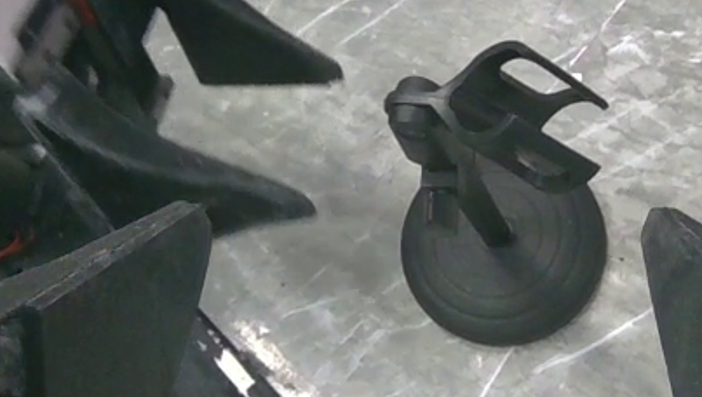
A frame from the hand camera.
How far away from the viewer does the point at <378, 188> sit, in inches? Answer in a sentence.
The image puts the point at <378, 188> at a depth of 18.5 inches.
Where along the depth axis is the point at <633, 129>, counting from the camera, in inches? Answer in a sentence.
The point at <633, 129> appears at a camera distance of 16.5 inches.
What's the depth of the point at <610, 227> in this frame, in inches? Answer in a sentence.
The point at <610, 227> appears at a camera distance of 16.0 inches.
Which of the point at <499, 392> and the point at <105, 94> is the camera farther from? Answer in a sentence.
Of the point at <499, 392> and the point at <105, 94>, the more distant from the viewpoint is the point at <499, 392>.
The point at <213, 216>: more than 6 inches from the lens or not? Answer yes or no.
Yes
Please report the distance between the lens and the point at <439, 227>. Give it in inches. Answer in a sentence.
The camera sees the point at <439, 227> at a depth of 16.9 inches.
